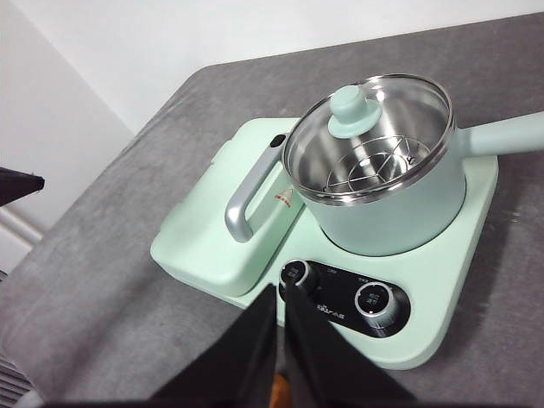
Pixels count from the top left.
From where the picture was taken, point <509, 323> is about 331 mm away.
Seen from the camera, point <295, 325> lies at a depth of 94 mm.
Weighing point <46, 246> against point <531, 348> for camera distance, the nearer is point <531, 348>.
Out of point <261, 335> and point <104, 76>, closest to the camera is point <261, 335>.
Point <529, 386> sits 296 mm from the camera.
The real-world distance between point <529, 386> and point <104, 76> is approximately 1524 mm.
